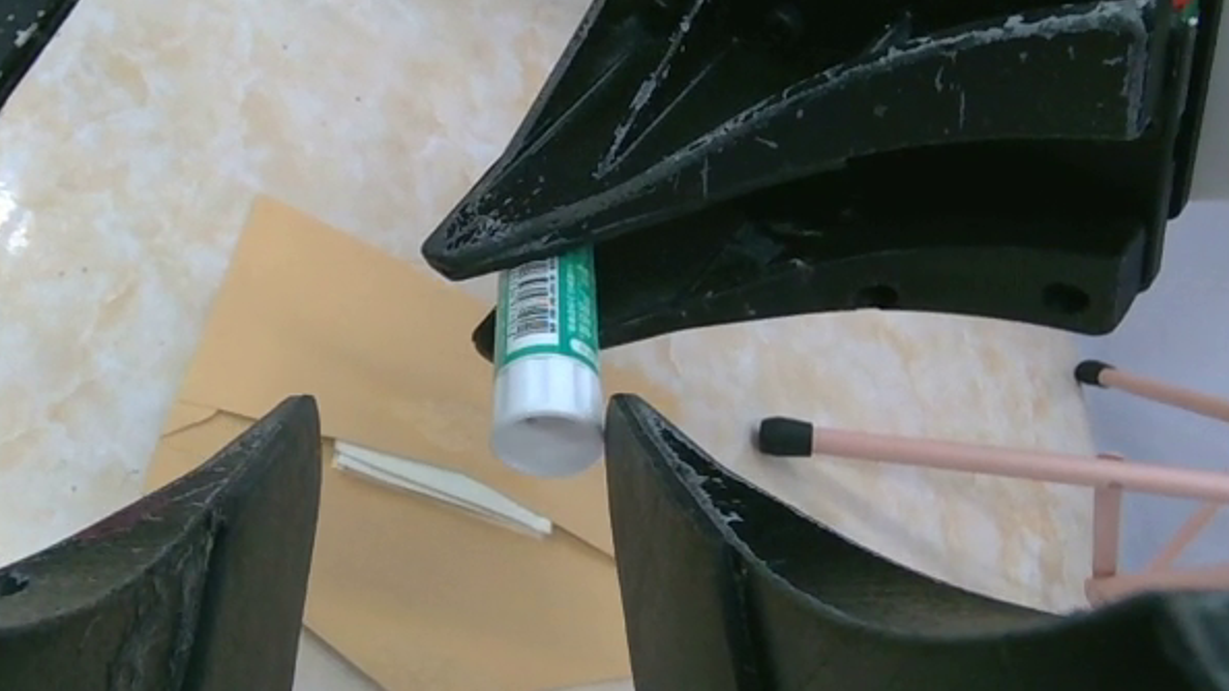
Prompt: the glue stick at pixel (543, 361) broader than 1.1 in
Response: no

